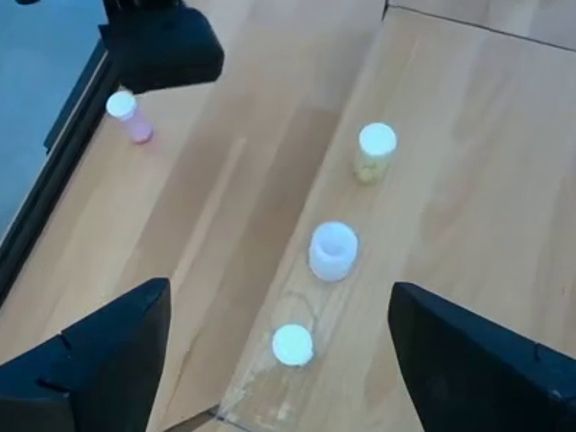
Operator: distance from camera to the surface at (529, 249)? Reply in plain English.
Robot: From the viewpoint of this photo, the surface at (529, 249) is 15.3 inches away.
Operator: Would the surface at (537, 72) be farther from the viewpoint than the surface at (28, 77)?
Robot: No
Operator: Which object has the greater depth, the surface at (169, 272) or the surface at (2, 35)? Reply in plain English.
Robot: Depth comparison of the surface at (169, 272) and the surface at (2, 35): the farther is the surface at (2, 35).
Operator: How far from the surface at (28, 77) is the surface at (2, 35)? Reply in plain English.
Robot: The Euclidean distance from the surface at (2, 35) to the surface at (28, 77) measures 8.7 inches.
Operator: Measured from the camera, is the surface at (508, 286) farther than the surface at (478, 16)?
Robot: No
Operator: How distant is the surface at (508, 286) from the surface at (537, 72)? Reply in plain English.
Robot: Measured in 3D, the distance from the surface at (537, 72) to the surface at (508, 286) is 7.7 inches.
